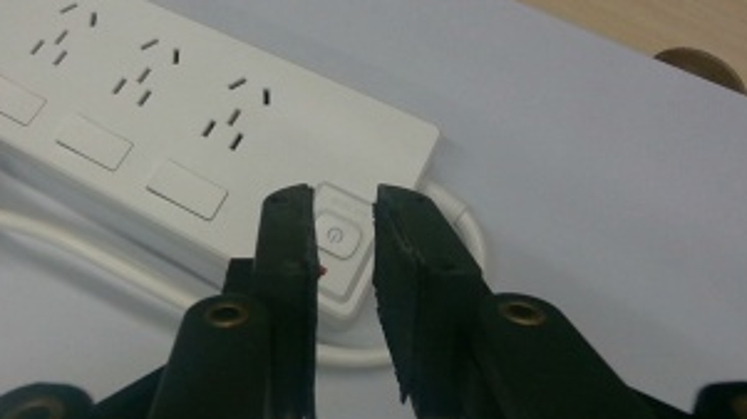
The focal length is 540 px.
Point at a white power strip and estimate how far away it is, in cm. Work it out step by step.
Pixel: (105, 92)
Endpoints: (119, 230), (208, 27)
Span in the image = sqrt((208 - 119)**2 + (230 - 27)**2) = 222 px
Physical span ~ 9.3 cm
Distance from the camera = focal length * physical span / span in the image = 540 * 9.3 / 222 = 22.6 cm
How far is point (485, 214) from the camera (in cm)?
22.2
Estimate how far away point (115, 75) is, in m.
0.225
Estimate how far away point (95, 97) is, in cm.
22.1
